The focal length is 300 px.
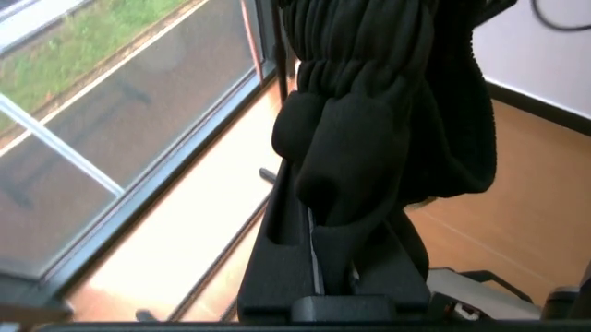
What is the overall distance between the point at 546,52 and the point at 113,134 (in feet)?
6.028

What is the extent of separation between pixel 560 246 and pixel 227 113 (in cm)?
150.7

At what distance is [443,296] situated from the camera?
0.903 metres

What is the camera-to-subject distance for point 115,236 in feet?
3.974

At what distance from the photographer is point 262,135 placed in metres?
1.487

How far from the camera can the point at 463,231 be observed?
1.236 m

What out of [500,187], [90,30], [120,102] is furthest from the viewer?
[500,187]

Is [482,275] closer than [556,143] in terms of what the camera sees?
Yes

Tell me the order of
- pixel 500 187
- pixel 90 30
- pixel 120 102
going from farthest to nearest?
pixel 500 187
pixel 120 102
pixel 90 30

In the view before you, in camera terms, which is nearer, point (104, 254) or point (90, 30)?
point (90, 30)

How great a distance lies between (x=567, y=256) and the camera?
45.56 inches

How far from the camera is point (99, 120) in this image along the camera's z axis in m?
1.017

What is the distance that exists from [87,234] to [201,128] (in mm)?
631

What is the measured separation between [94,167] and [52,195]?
0.159 meters

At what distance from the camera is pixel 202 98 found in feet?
4.612

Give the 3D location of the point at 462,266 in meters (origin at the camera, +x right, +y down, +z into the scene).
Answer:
(0.646, 0.389, 1.150)

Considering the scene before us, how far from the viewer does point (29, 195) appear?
3.103 feet

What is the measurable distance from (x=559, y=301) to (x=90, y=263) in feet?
4.599

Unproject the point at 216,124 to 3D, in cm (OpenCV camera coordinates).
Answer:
(-36.4, -19.4, 141.9)

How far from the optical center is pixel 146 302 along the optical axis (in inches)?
44.37

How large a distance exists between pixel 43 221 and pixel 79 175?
0.193m

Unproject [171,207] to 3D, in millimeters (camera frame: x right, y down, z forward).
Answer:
(-526, 180, 1289)
